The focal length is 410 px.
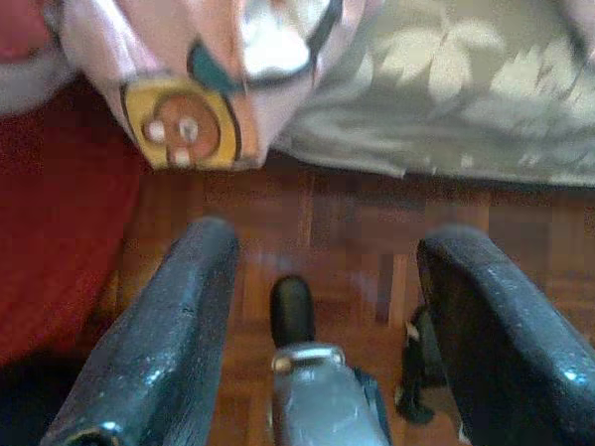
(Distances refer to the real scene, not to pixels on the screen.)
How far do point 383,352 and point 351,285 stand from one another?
5.21 inches

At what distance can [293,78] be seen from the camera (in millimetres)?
223

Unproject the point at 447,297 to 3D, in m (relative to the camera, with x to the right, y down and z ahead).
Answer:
(0.032, 0.016, 0.086)

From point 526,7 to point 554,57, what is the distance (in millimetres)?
43

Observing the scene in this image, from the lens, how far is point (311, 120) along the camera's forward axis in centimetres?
35.0

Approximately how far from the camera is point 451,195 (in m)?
0.715

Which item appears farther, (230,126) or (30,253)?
(30,253)

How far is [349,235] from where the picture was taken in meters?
0.693

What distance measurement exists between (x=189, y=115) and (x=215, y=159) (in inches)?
1.33

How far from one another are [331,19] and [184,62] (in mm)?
89

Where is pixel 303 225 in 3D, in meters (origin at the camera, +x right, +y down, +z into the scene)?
(0.008, 0.005, 0.684)

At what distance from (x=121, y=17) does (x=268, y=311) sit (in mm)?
523

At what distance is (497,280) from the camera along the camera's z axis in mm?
70

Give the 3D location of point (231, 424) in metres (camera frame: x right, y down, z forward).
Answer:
(-0.110, 0.334, 0.662)

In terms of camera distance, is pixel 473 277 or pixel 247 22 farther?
pixel 247 22

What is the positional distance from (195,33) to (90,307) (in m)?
0.507

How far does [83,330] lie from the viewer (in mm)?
611

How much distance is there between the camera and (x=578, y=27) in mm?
258

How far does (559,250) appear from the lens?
74.8 centimetres

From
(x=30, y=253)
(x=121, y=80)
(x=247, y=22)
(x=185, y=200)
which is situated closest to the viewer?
(x=247, y=22)

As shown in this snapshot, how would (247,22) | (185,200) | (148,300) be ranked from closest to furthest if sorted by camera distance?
1. (148,300)
2. (247,22)
3. (185,200)

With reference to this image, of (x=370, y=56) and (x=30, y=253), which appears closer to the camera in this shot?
(x=370, y=56)

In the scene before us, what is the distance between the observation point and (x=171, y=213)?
0.650 m
